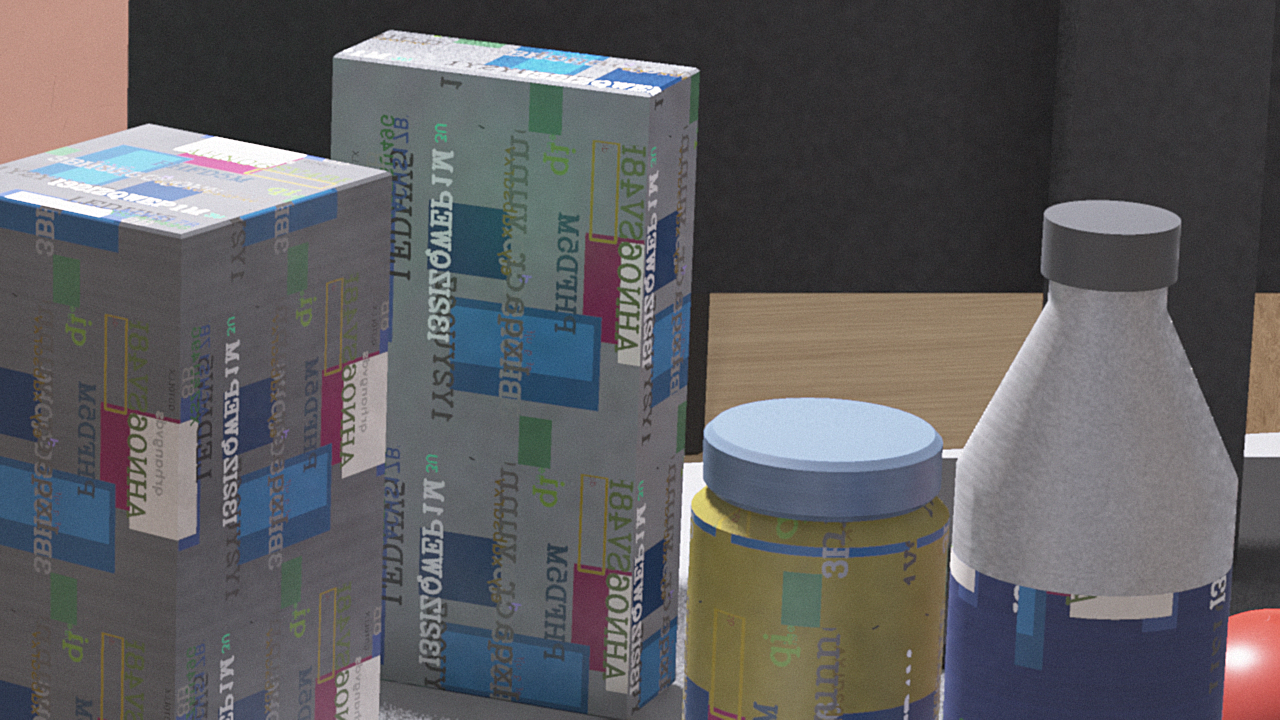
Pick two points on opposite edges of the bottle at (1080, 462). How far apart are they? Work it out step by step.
Physical size ≈ 6.1 cm
Edge pixels: (959, 456), (1234, 471)
Size in the image = √((1234 − 959)² + (471 − 456)²) = 275 px
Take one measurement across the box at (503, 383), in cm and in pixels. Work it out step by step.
Physical size ≈ 17.4 cm
Edge pixels: (491, 698), (517, 46)
Size in the image = √((517 − 491)² + (698 − 46)²) = 653 px
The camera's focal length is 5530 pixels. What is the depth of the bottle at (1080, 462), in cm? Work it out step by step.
Distance from the camera = focal length × physical size ÷ size in the image = 5530 × 6.1 ÷ 275 = 122.7 cm
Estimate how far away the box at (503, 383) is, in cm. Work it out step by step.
Distance from the camera = focal length × physical size ÷ size in the image = 5530 × 17.4 ÷ 653 = 147.4 cm
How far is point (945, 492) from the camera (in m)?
1.633
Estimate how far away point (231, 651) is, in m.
1.198
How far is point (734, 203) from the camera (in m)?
1.546
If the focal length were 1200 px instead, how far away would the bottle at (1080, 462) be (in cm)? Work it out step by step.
Distance from the camera = focal length × physical size ÷ size in the image = 1200 × 6.1 ÷ 275 = 26.6 cm
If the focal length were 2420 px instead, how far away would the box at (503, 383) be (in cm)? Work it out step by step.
Distance from the camera = focal length × physical size ÷ size in the image = 2420 × 17.4 ÷ 653 = 64.5 cm
